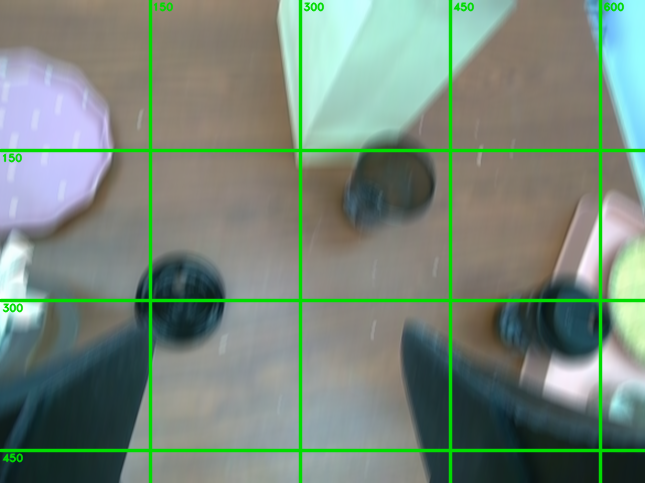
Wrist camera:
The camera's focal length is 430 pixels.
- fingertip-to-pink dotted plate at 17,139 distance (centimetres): 44.5
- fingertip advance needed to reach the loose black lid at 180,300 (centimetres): 19.3
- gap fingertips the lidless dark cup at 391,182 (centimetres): 40.6
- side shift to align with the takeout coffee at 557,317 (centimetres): 27.6 right
